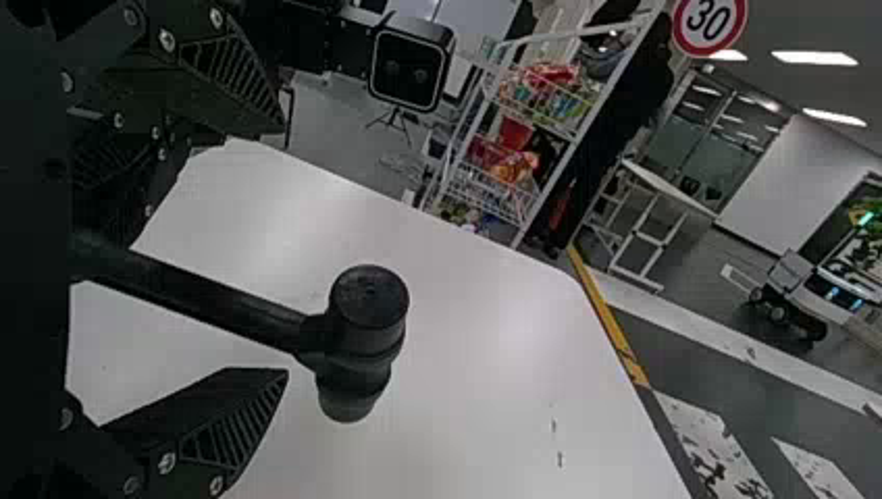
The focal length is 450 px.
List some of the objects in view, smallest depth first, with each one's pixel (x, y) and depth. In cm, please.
1. white folding table: [506, 383], 44.3 cm
2. red snack package: [514, 136], 167.9 cm
3. black tripod: [394, 119], 486.4 cm

